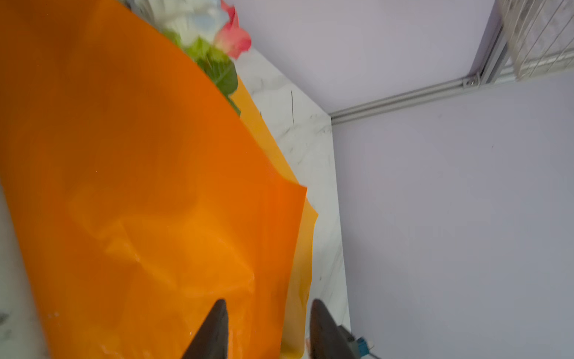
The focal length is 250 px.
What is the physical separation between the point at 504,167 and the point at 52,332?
33.02 inches

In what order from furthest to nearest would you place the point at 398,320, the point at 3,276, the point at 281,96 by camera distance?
the point at 398,320 → the point at 281,96 → the point at 3,276

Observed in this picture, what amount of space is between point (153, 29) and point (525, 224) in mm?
810

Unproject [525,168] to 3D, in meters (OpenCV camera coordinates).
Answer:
(0.556, -0.024, 0.619)

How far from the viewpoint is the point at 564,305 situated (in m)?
0.58

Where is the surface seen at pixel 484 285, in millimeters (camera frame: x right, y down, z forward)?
(479, 239, 645)

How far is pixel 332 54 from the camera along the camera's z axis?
50.2 centimetres

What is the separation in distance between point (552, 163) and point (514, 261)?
0.22 meters

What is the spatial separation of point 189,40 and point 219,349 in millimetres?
213

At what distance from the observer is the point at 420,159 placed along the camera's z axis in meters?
0.72

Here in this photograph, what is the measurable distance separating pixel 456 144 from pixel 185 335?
2.433ft

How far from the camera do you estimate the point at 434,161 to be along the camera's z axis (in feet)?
2.31

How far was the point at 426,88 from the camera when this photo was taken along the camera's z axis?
0.70 metres

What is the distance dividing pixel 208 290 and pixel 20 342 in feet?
0.41

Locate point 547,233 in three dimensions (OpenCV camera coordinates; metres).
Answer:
(0.580, 0.111, 0.598)

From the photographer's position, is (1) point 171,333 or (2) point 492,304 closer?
(1) point 171,333

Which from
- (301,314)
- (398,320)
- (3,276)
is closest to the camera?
(3,276)

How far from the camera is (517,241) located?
620 millimetres

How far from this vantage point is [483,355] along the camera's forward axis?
64.1cm

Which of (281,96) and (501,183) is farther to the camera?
(501,183)

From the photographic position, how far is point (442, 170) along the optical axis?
69.5 centimetres

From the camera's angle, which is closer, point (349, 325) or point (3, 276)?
point (3, 276)

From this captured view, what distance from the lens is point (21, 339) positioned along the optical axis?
5.57 inches
